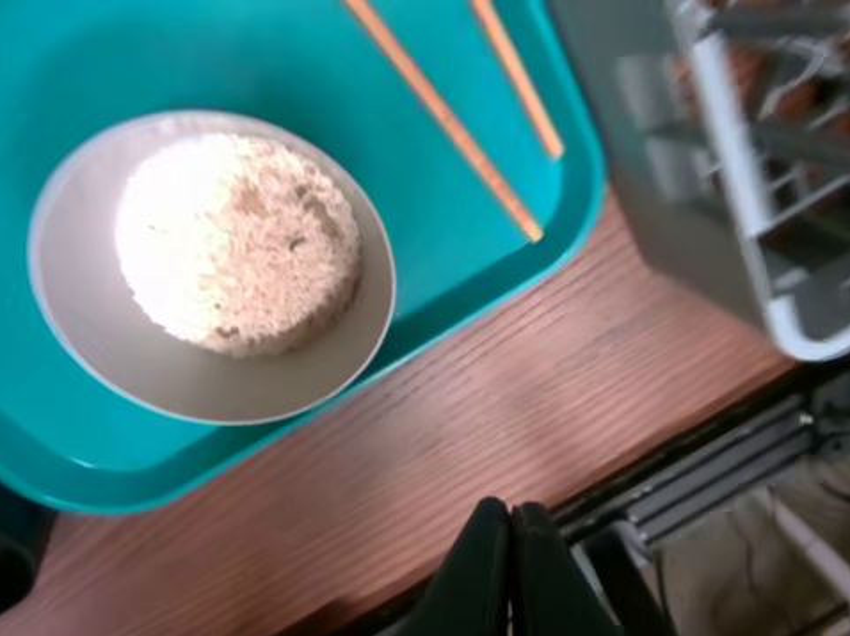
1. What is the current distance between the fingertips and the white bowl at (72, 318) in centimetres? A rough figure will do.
19 centimeters.
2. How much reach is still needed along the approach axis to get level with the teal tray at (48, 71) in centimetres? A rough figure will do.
16 centimeters.
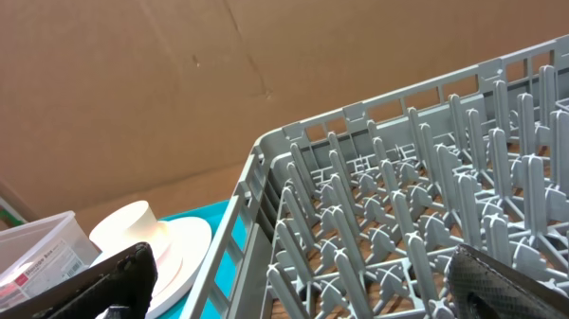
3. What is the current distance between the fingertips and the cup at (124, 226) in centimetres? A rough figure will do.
36 centimeters.
